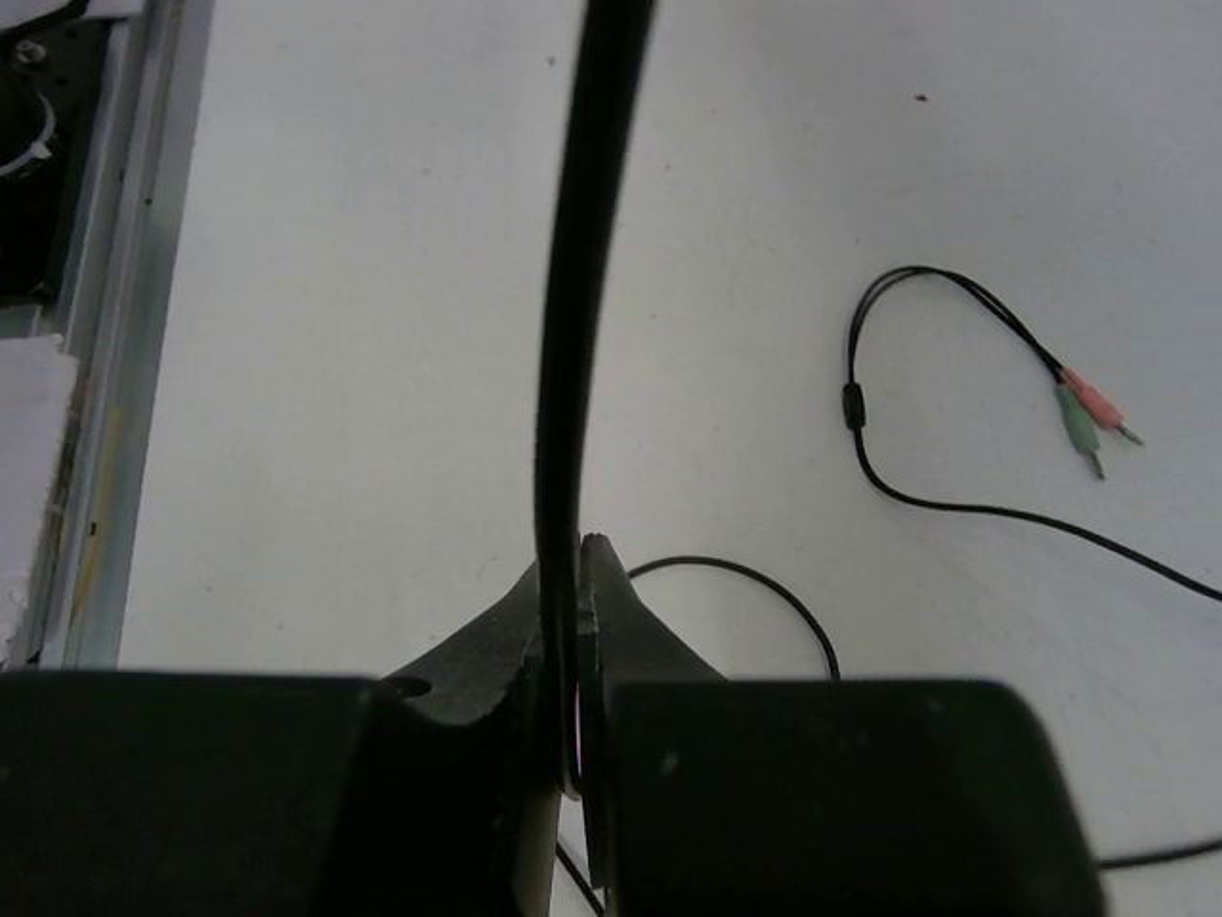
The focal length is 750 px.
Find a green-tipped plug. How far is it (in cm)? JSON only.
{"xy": [1079, 428], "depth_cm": 33.0}
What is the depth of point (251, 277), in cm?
38.3
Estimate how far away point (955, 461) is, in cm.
33.2
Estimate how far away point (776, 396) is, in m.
0.347
